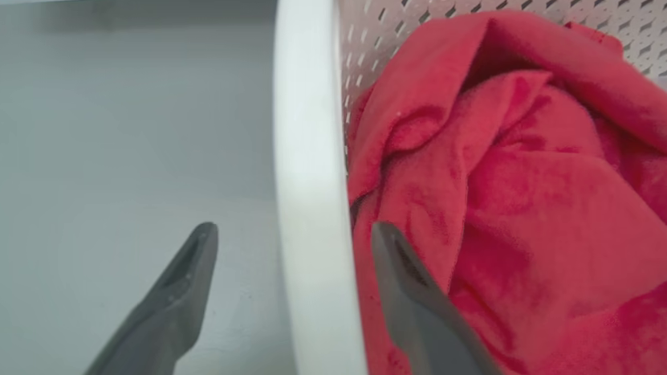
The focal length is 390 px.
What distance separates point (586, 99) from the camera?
0.129 meters

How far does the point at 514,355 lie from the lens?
0.110 metres

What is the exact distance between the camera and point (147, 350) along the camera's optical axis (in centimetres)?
6.7

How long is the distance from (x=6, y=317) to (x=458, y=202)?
0.242 meters

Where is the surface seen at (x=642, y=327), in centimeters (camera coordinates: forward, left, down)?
(12.2, -9.3, 4.2)

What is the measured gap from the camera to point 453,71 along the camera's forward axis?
0.119m

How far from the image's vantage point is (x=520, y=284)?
11.3 cm

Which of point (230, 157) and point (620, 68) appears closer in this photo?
point (620, 68)

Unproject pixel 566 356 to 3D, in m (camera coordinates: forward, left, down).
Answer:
(0.115, -0.067, 0.049)

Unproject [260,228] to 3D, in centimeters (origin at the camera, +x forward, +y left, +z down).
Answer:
(22.8, 4.3, 2.4)

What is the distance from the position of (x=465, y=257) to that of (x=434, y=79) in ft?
0.173

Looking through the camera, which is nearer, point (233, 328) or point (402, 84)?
point (402, 84)

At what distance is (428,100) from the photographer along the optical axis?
0.393 feet

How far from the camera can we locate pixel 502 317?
4.44 inches

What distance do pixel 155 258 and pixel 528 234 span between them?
7.37 inches

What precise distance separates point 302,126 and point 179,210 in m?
0.182

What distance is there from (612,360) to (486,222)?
55 mm

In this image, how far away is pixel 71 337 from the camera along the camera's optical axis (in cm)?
19.6

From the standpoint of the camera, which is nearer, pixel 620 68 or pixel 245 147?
pixel 620 68

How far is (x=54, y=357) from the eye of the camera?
192mm

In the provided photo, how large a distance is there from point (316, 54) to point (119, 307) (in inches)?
7.82
